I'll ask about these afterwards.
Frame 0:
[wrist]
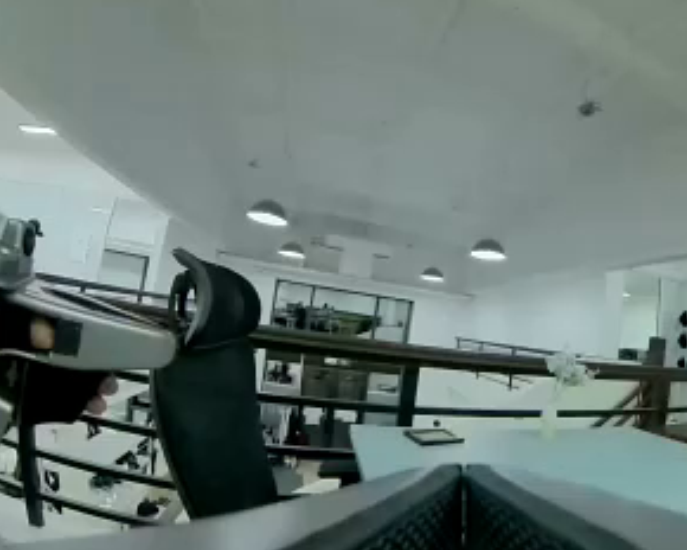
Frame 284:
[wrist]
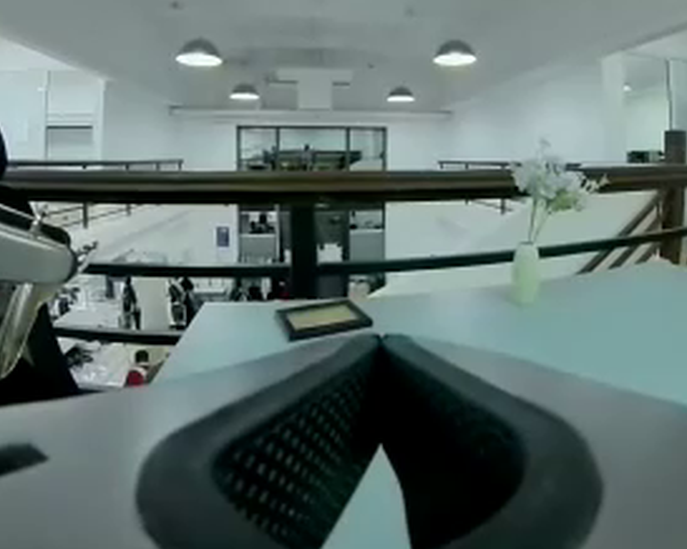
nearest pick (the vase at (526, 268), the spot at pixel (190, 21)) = vase at (526, 268)
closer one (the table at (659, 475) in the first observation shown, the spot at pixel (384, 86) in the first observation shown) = table at (659, 475) in the first observation shown
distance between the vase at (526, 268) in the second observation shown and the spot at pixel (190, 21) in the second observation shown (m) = 5.30
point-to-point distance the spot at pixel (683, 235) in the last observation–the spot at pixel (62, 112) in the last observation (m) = 6.65
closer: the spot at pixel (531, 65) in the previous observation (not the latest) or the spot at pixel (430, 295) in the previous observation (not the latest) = spot at pixel (531, 65) in the previous observation (not the latest)
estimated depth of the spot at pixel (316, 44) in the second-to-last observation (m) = 3.02
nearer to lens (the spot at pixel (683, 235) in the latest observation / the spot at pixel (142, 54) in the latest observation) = spot at pixel (683, 235) in the latest observation
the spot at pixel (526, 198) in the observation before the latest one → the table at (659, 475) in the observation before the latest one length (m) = 4.69
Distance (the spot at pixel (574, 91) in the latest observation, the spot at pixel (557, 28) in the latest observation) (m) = 0.81
